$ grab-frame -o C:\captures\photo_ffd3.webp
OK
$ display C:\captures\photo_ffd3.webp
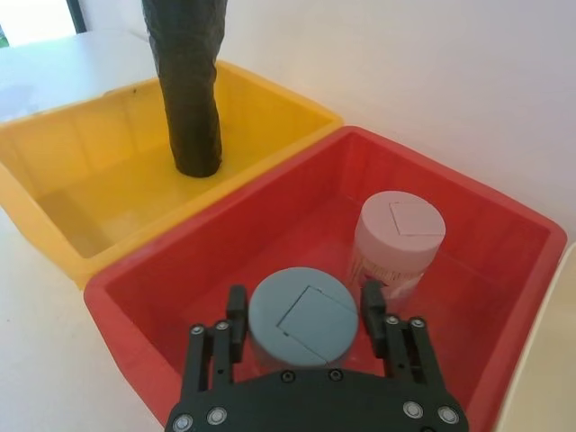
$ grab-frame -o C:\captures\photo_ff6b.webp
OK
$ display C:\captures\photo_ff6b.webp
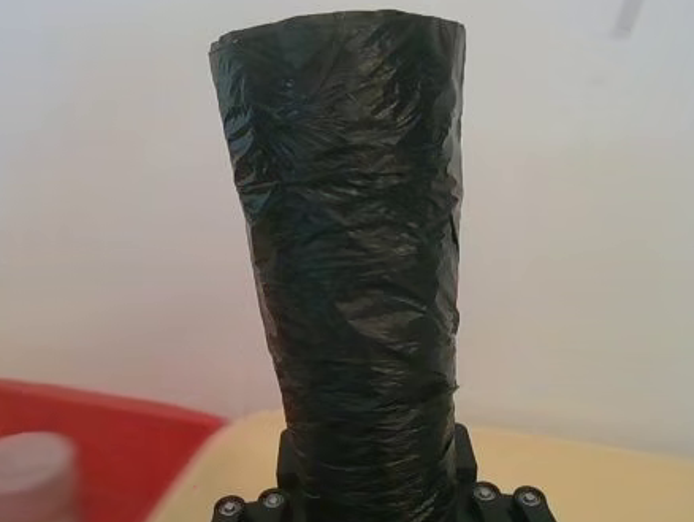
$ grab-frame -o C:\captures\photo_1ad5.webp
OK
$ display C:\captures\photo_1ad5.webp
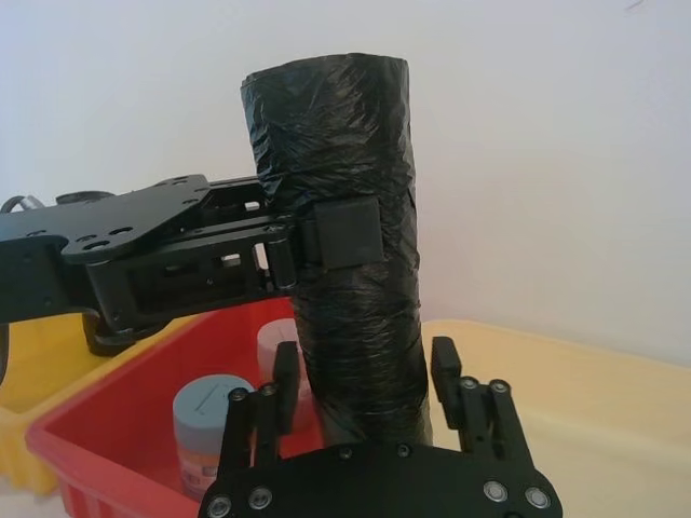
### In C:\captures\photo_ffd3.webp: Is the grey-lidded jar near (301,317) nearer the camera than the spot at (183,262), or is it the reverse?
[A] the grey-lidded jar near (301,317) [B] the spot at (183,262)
A

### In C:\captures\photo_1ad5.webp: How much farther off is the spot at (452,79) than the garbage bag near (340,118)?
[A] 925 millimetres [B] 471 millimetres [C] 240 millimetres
C

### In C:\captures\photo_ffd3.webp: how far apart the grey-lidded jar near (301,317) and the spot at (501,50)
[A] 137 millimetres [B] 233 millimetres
B

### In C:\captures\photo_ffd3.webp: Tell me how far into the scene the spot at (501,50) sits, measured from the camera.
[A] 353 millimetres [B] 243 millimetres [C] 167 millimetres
B

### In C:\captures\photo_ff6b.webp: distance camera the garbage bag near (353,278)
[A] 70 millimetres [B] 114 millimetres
B

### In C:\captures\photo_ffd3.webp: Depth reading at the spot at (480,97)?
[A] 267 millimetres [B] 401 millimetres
A

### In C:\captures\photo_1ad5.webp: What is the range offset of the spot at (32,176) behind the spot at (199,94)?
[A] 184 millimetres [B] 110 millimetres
A

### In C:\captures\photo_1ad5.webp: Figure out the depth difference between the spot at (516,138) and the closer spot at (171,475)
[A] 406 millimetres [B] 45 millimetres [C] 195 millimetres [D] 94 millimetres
B

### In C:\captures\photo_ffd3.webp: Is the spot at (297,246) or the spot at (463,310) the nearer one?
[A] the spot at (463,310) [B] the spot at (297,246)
A

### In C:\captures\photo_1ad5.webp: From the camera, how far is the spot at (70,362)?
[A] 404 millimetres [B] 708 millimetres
A

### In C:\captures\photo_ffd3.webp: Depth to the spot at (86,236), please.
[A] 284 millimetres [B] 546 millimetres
A

